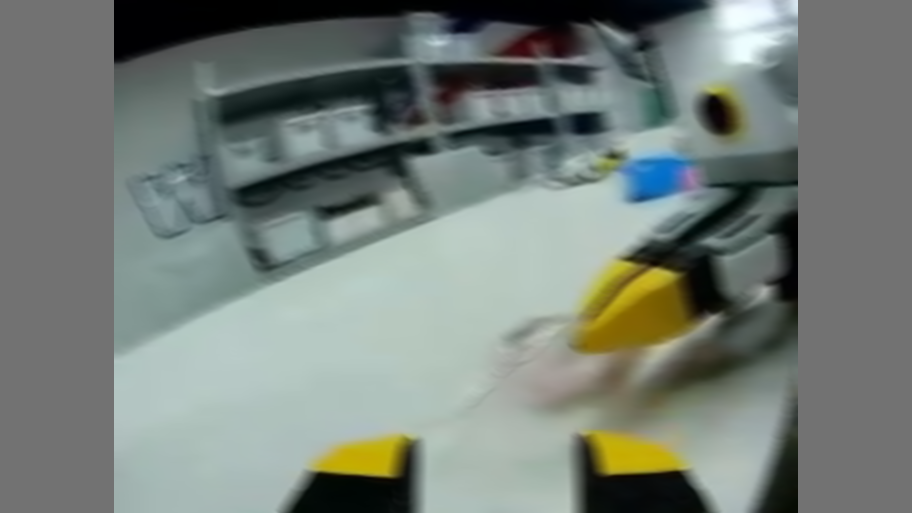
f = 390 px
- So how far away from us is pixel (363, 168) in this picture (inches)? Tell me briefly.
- 125.2 inches or so.
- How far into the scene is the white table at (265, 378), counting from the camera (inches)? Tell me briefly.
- Depth: 13.4 inches.
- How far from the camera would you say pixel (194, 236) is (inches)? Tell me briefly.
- About 49.7 inches from the camera.
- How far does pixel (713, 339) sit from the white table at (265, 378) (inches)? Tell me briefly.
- ~14.7 inches
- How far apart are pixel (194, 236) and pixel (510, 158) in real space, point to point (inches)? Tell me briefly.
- About 104.0 inches apart.
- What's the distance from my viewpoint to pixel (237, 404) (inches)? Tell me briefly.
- The camera is 11.6 inches from pixel (237, 404).
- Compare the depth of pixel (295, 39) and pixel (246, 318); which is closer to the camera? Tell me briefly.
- Pixel (246, 318), it seems.
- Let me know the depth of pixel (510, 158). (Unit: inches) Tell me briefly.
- Pixel (510, 158) sits about 130.8 inches away.
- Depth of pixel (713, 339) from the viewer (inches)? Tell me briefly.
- Pixel (713, 339) sits about 7.2 inches away.
